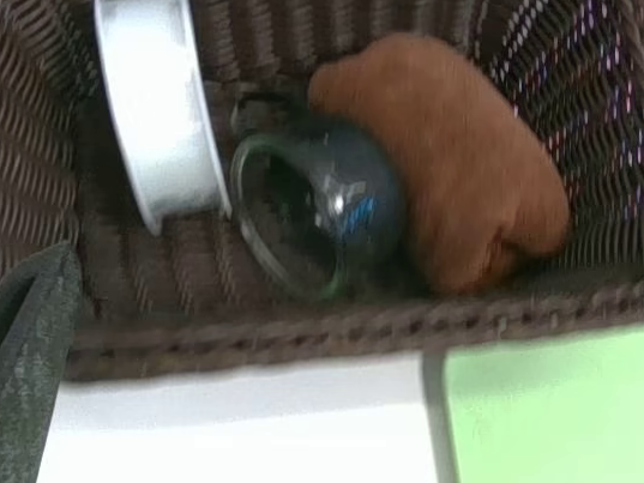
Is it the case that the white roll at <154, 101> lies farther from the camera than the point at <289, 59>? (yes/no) no
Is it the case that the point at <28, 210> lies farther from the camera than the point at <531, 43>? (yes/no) no
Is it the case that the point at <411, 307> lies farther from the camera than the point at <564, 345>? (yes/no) no
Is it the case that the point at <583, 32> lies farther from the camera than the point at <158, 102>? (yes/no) yes
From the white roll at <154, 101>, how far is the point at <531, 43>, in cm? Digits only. 19.9
